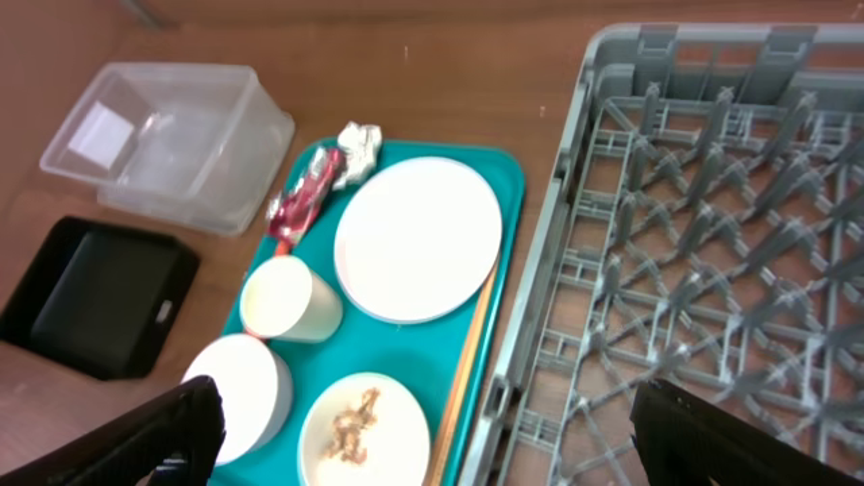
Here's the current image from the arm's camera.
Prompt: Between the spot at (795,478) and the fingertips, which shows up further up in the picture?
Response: The fingertips.

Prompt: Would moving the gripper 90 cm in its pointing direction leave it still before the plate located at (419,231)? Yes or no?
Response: No.

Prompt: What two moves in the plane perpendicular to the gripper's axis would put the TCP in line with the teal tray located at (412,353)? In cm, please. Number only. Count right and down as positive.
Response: (-1.8, 21.4)

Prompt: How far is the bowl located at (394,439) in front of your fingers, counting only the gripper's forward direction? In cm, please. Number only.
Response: 21.1

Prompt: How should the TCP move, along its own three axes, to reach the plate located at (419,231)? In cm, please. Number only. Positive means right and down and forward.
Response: (-1.3, 12.3, 37.9)

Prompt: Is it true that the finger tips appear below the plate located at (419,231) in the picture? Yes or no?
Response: Yes.

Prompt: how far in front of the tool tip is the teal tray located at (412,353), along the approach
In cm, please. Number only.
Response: 28.3

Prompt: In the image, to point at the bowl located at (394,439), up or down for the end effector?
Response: down

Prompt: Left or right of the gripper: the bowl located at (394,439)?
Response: left

